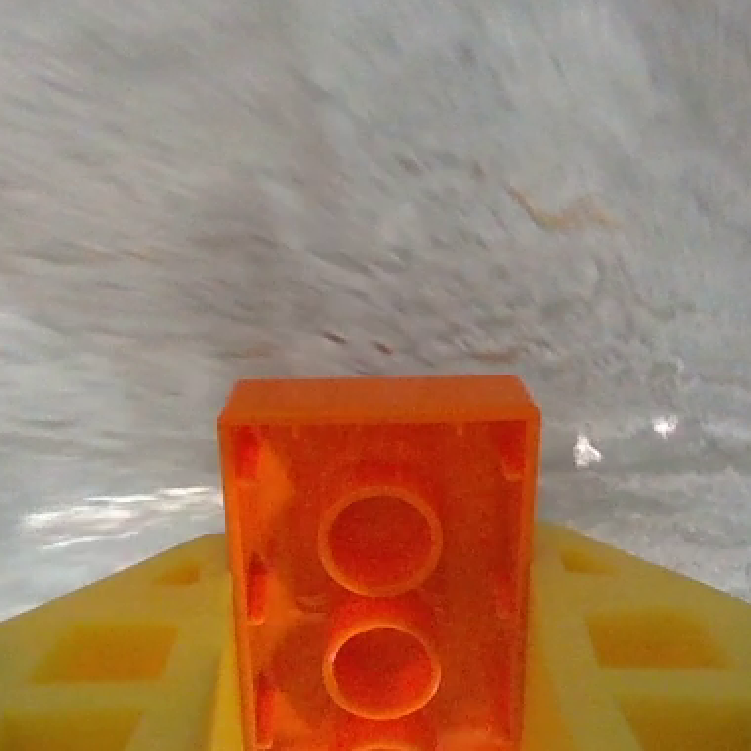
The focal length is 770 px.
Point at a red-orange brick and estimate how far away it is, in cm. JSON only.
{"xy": [380, 568], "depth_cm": 8.3}
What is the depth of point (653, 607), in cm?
7.1
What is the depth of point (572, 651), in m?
0.07
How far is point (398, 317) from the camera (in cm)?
11.0
